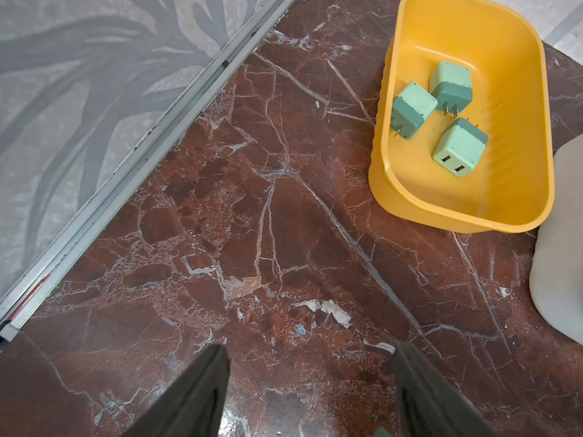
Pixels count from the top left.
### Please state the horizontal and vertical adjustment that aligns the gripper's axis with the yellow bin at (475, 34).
Right by 198 millimeters; up by 139 millimeters.

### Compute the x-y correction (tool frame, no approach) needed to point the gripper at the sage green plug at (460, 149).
Right by 160 millimeters; up by 31 millimeters.

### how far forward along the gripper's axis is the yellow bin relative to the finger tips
291 millimeters.

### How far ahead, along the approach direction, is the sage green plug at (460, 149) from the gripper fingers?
200 millimeters.

